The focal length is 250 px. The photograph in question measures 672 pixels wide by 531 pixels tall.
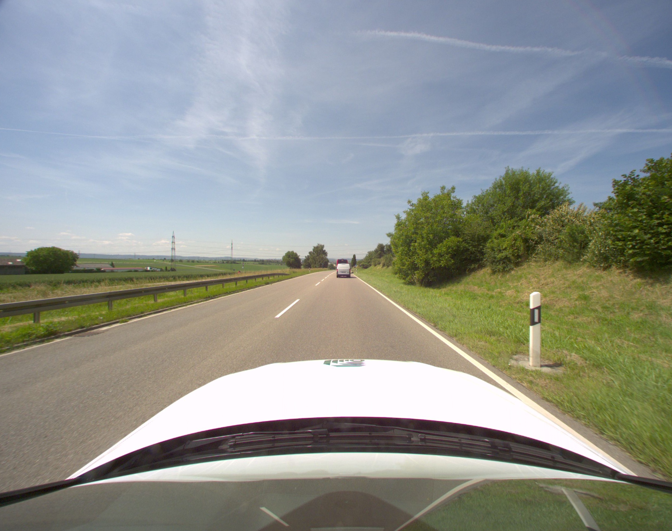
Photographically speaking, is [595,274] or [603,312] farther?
[595,274]

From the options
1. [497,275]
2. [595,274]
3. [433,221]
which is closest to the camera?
[595,274]

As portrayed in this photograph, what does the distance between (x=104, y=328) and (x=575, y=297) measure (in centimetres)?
1374

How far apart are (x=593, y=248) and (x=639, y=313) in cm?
374

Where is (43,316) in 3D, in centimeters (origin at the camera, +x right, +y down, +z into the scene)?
(-927, 161, 783)

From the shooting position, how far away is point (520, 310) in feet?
27.6

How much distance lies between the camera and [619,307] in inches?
265

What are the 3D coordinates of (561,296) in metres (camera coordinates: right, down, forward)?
(7.55, 1.09, 8.59)

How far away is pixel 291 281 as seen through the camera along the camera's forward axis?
973 inches

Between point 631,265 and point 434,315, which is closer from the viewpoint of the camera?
point 434,315

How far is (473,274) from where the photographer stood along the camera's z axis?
16.3 metres

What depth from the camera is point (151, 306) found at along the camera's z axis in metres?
8.76

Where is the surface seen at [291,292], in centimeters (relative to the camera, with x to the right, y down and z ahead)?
(-285, 163, 1450)

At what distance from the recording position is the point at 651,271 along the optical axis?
7.25 meters

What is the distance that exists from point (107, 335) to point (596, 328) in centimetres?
1139

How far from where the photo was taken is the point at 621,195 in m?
7.64

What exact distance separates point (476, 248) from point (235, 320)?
50.3 ft

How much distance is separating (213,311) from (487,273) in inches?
570

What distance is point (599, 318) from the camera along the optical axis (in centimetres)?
657

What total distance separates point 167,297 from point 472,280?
54.5 ft

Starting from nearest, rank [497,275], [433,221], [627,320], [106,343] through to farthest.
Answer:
[106,343] < [627,320] < [497,275] < [433,221]

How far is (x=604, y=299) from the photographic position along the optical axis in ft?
24.1

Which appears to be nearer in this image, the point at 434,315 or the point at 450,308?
the point at 434,315
